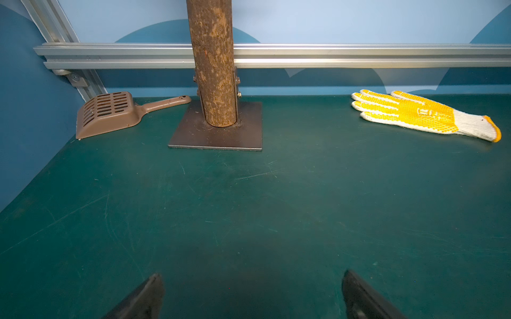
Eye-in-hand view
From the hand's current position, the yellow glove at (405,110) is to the right.
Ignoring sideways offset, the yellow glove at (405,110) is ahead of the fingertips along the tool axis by 27 centimetres.
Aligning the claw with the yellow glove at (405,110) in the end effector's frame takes 28 centimetres to the right and 3 centimetres up.
